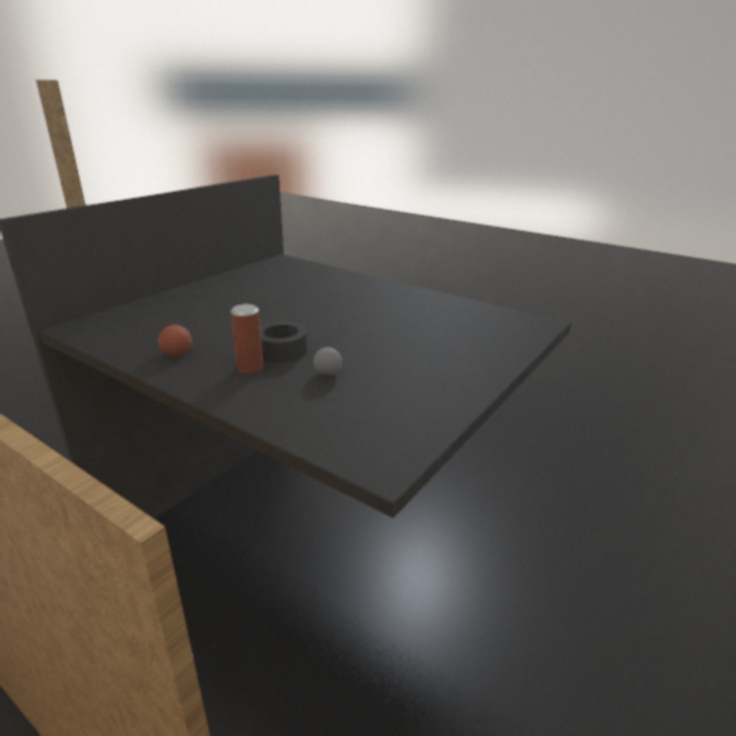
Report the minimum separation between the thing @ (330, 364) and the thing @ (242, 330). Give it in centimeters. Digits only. 10.8
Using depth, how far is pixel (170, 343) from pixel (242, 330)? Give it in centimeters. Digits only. 18.5
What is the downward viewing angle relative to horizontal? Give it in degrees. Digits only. 28
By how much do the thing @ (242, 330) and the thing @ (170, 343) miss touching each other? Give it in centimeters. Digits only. 12.0
